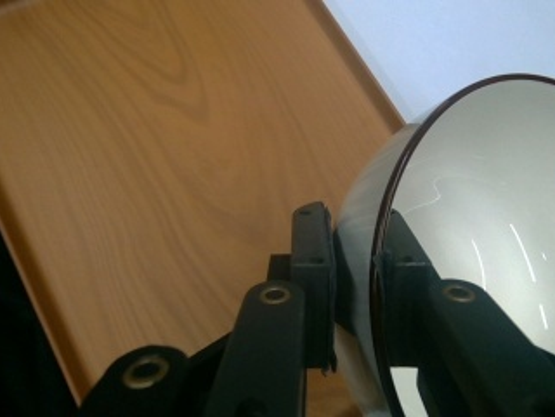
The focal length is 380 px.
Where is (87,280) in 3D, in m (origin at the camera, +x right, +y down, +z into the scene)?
(-0.120, 0.046, 0.249)

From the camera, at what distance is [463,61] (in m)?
0.296

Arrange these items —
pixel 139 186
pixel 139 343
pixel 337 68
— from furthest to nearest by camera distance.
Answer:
1. pixel 337 68
2. pixel 139 186
3. pixel 139 343

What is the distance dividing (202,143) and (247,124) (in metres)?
0.035

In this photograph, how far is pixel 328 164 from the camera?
0.883 ft

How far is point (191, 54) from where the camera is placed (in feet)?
0.951

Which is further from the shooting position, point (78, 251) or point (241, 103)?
point (241, 103)

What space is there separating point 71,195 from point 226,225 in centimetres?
10.4

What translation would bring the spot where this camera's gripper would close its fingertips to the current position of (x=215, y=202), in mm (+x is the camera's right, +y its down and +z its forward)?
(-60, -11, 150)

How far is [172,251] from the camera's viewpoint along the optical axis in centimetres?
25.3

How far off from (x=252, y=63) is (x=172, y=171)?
0.102 m

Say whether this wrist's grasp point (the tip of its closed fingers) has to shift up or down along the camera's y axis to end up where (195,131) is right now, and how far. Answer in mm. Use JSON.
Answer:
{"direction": "up", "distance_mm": 62}

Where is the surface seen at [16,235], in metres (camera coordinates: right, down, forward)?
(-0.166, 0.017, 0.255)

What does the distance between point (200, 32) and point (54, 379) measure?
0.287m

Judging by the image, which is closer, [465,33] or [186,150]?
[186,150]

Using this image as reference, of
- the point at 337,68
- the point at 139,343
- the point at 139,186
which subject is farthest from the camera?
the point at 337,68

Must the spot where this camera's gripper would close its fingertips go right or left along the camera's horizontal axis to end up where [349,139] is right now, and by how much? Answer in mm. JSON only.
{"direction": "right", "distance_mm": 35}

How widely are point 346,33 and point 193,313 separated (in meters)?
0.241

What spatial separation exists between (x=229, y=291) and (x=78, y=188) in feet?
0.404

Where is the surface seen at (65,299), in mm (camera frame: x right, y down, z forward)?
(-132, 57, 247)

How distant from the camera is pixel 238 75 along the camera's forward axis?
286 millimetres

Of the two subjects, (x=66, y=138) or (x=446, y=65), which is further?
(x=446, y=65)

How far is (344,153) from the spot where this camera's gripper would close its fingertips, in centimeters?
16.9

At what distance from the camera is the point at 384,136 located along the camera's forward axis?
27.4 cm

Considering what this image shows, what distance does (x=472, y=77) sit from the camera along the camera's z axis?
293mm

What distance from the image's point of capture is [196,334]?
0.241 m

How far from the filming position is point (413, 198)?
6.24 inches
